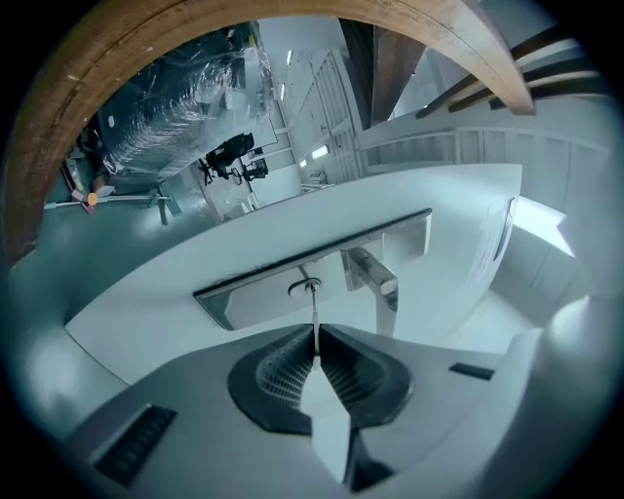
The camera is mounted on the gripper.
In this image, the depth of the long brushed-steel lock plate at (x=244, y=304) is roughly 17.6 cm.
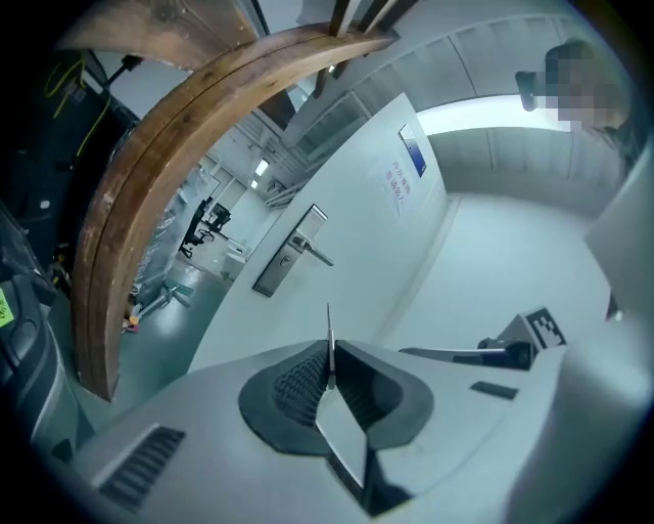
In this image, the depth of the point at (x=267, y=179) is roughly 387.4 cm.
